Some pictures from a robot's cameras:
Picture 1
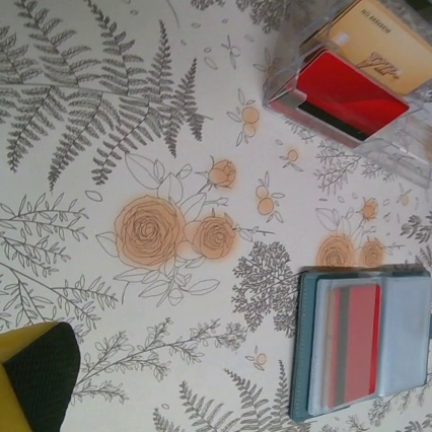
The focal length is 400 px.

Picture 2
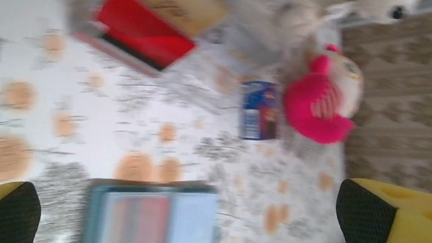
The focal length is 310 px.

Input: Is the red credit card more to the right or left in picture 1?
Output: right
